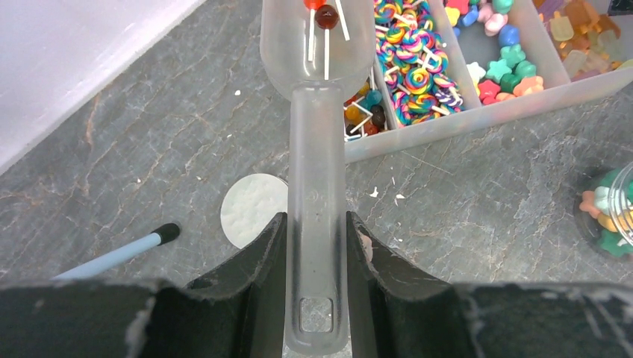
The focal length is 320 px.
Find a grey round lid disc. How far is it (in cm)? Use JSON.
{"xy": [256, 199], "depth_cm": 33.6}
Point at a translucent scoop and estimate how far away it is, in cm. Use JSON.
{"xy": [297, 67], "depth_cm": 17.5}
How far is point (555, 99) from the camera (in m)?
0.282
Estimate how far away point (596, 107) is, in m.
0.304
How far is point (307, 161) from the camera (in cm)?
14.6
